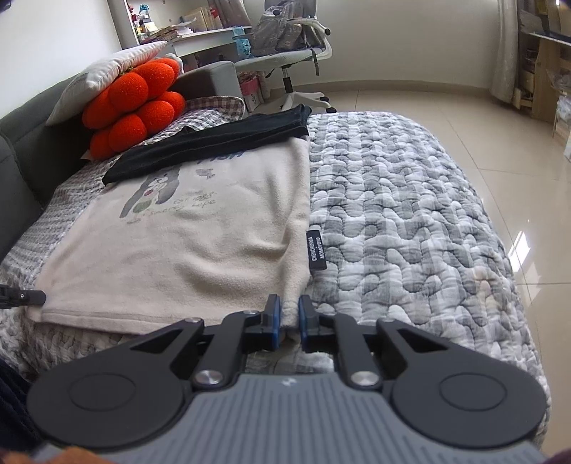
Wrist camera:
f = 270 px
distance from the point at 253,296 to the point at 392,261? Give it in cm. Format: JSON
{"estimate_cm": 10.3}
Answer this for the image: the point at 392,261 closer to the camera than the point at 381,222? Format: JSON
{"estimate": true}
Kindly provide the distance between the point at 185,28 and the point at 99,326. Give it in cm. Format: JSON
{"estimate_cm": 168.9}
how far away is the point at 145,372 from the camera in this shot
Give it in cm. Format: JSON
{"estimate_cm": 5.4}
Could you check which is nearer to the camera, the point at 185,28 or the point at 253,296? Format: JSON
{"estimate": "point at 253,296"}
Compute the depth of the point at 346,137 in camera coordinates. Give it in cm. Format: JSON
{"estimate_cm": 35.1}
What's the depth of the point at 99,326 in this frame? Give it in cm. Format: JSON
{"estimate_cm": 18.7}
